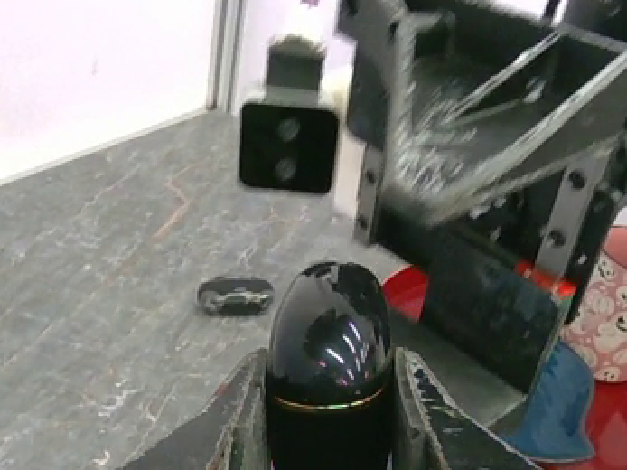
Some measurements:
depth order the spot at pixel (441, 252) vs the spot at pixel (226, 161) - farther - the spot at pixel (226, 161)
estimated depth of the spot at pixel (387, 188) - 144 millimetres
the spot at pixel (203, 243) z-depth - 707 millimetres
